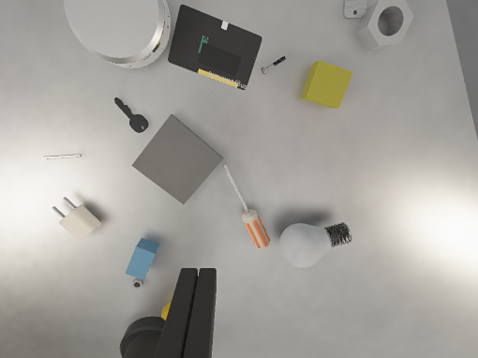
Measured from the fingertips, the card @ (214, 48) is 24 centimeters away.
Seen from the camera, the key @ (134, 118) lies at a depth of 27 centimeters.
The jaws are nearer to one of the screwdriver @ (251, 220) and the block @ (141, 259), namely the screwdriver.
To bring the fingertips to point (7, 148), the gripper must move 24 centimeters left, 2 centimeters up and 20 centimeters forward.
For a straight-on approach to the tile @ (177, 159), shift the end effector 5 centimeters left and 1 centimeter up.
